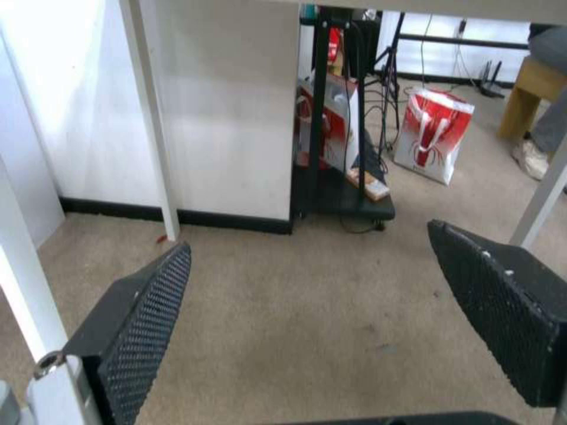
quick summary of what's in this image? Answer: A view between two black textured gripper fingers of a carpeted floor under a white table, with white panels, a black rack, and red and white bags in the background.
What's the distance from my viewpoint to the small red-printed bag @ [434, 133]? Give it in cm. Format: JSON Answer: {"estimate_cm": 136.4}
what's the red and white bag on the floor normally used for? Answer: carrying things
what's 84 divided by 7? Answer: 12
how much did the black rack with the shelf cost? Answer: Can't tell its price from a photo.
